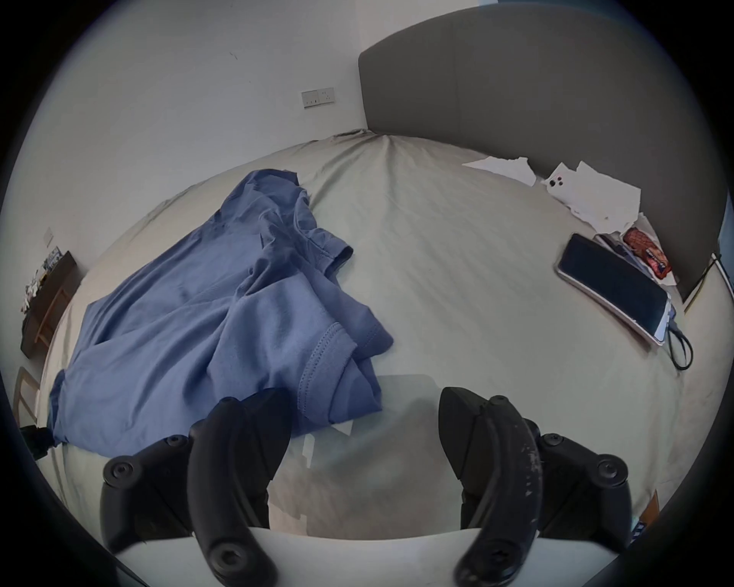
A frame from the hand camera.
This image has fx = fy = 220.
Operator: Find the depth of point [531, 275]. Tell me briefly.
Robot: Maybe 16.8 centimeters.
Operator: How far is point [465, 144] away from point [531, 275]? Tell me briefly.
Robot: Looks like 58.3 centimeters.
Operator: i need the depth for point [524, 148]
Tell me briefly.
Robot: Close to 35.4 centimeters.
